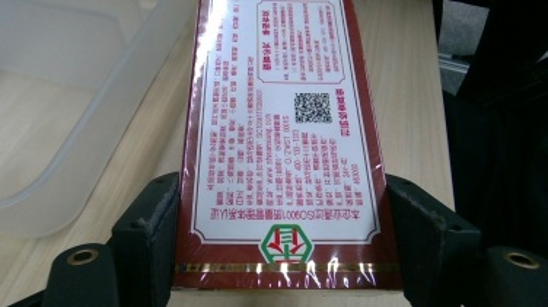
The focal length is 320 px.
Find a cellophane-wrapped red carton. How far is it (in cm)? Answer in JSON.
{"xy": [286, 226], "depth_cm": 7.6}
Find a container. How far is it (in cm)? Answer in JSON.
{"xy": [51, 61], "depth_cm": 20.3}
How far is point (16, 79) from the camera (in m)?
0.22
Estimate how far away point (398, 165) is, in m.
0.21
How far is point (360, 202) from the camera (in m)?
0.08
